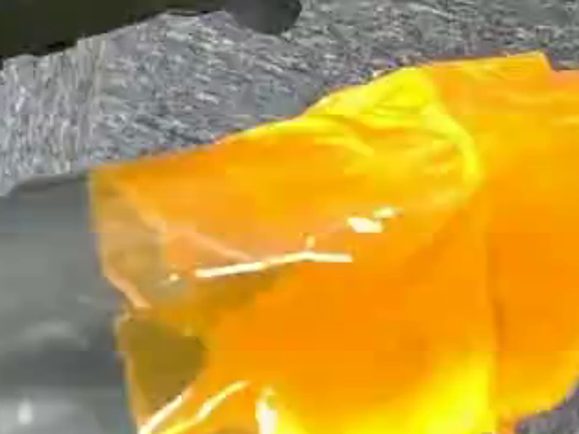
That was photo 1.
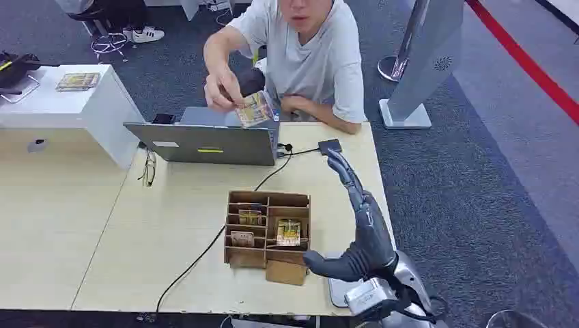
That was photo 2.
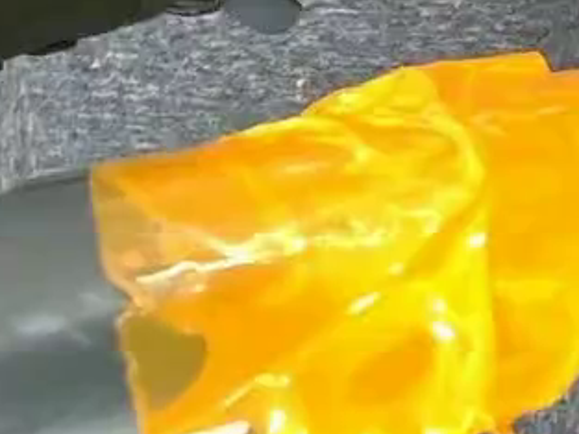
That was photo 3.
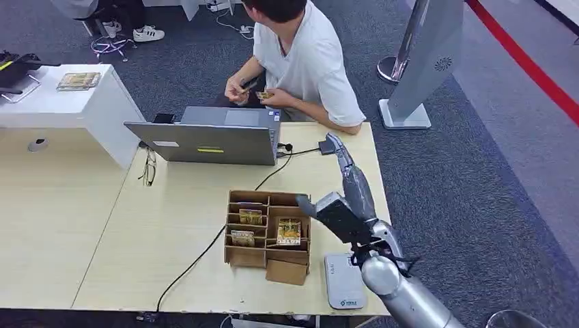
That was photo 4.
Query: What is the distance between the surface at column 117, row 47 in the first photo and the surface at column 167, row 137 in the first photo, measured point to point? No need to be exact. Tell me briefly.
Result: Close to 4 in.
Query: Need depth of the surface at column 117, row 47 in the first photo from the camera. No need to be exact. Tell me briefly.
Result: Close to 32 in.
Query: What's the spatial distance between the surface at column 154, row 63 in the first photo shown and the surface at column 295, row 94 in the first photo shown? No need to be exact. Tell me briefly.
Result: Just about 6 in.
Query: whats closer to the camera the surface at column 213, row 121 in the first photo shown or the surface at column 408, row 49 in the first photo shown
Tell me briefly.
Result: That would be the surface at column 408, row 49 in the first photo shown.
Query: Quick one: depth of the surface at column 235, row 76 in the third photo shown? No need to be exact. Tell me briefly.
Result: The surface at column 235, row 76 in the third photo shown sits about 30 in away.
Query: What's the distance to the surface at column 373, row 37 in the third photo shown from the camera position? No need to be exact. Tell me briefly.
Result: That's 28 in.
